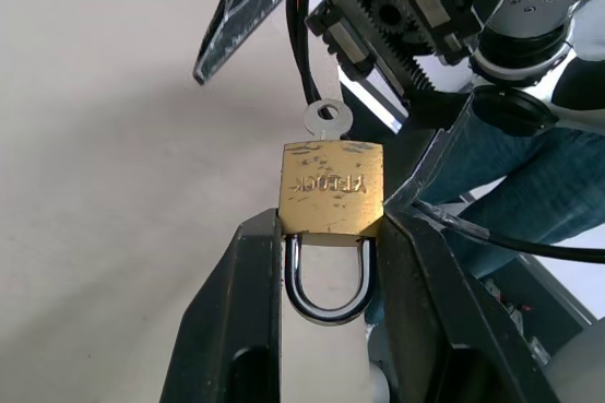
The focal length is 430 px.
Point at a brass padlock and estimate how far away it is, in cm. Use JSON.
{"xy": [331, 185], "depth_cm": 9.7}
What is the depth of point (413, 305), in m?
0.070
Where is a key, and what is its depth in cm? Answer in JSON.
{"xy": [324, 117], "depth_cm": 11.5}
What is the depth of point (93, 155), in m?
0.194
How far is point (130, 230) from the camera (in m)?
0.183
